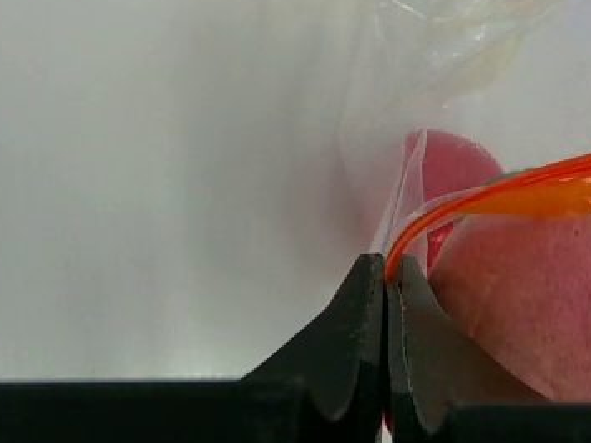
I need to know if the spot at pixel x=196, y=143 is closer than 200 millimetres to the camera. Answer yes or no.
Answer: no
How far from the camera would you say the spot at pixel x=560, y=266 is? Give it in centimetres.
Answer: About 11.7 centimetres from the camera.
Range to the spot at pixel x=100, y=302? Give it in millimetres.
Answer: Depth: 294 millimetres.
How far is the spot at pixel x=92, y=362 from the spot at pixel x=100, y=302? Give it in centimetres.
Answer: It comes to 2.5 centimetres.
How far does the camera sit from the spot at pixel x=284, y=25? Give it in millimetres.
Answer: About 349 millimetres from the camera.
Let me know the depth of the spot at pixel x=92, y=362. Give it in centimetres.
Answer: Roughly 29.1 centimetres.
